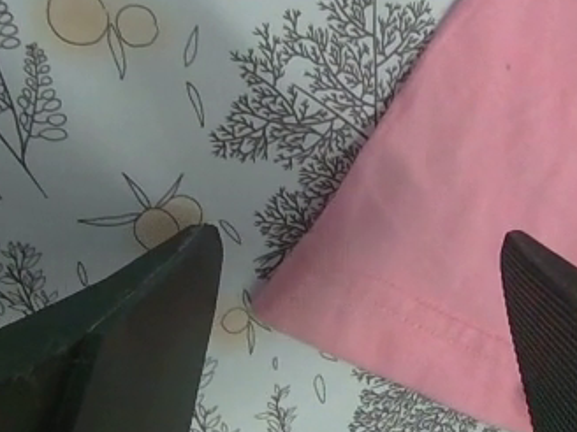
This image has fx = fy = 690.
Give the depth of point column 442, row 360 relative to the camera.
190 mm
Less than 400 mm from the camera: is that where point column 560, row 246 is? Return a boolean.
true
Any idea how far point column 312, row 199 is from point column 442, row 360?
64 mm
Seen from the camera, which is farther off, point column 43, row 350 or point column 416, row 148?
point column 416, row 148
